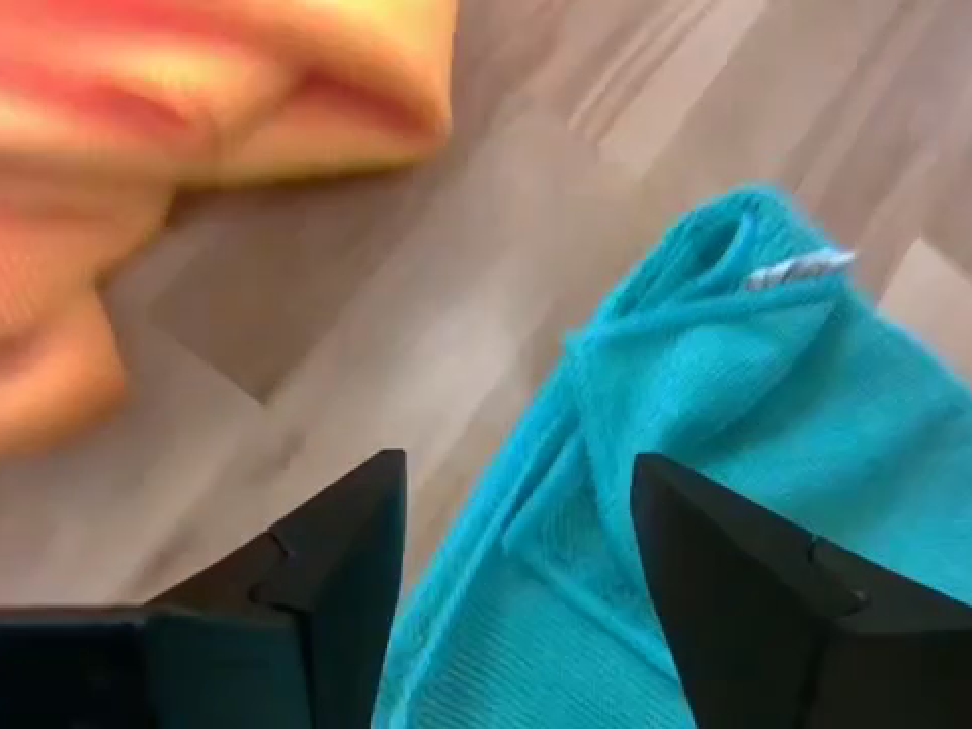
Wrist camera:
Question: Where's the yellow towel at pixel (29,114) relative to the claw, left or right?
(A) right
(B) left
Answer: B

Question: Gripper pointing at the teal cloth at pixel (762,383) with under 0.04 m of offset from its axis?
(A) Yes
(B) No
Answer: B

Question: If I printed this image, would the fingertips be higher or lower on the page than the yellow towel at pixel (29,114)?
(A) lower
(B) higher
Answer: A

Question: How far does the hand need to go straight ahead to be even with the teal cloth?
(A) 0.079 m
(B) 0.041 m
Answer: A

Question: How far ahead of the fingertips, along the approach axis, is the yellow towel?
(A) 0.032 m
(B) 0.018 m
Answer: A

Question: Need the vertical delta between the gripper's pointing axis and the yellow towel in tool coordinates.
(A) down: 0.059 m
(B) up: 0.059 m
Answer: B

